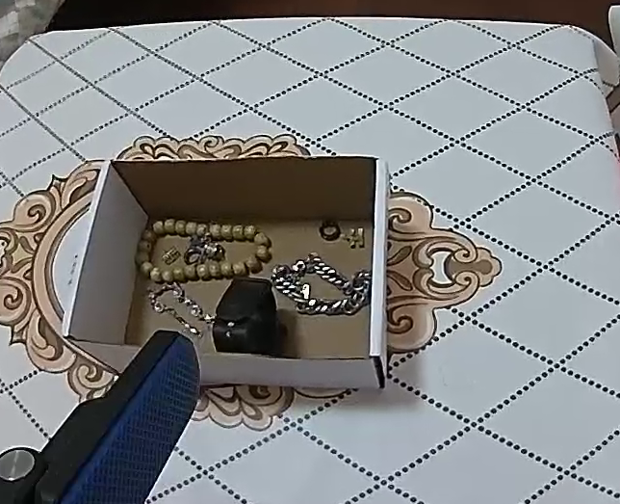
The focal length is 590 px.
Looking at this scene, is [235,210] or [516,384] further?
[235,210]

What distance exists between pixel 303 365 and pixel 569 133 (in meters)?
0.263

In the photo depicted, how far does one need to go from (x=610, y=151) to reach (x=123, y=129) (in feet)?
1.258

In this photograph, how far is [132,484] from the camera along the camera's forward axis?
3.57 inches

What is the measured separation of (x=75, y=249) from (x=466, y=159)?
296 mm

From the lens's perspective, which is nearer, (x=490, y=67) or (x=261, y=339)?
(x=261, y=339)

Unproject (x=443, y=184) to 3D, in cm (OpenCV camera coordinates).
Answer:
(9.2, -4.6, 40.2)

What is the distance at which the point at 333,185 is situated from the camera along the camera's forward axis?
1.189ft

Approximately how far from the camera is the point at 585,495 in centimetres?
29.8

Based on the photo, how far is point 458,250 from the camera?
0.379 metres

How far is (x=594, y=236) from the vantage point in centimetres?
36.6

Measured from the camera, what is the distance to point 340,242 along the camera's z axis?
15.46 inches

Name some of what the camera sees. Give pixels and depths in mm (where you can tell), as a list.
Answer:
- thin silver bracelet (179, 306)
- white cardboard box (92, 254): 344 mm
- wooden bead bracelet (202, 265)
- patterned table (497, 427): 327 mm
- silver chain bracelet (322, 288)
- black watch (246, 317): 304 mm

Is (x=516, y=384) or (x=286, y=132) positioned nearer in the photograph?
(x=516, y=384)

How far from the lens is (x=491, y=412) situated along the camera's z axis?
33.1 centimetres

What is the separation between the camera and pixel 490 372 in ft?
1.119

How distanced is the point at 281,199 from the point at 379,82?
5.53 inches

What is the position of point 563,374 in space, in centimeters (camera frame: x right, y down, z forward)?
(14.9, 7.8, 33.2)
